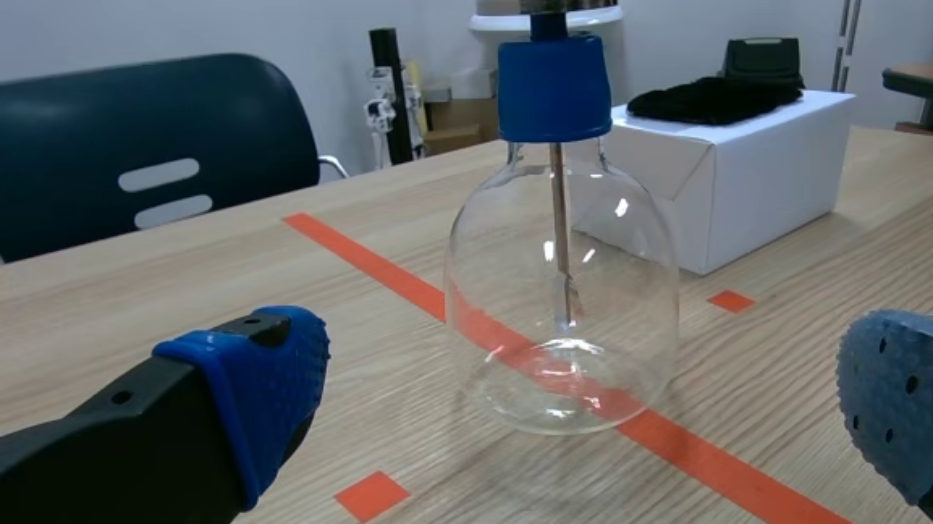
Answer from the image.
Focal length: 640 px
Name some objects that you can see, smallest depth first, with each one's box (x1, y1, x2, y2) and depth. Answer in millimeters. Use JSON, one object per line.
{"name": "clear glass bottle", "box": [446, 139, 678, 433], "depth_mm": 207}
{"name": "white cardboard box", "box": [605, 91, 854, 275], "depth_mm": 351}
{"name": "black fuzzy cloth", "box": [627, 78, 802, 126], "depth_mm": 392}
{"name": "dark chair", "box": [0, 55, 348, 262], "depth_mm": 748}
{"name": "brown cardboard box", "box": [425, 125, 485, 157], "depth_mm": 2407}
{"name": "brown cardboard box", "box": [427, 99, 498, 141], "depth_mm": 2524}

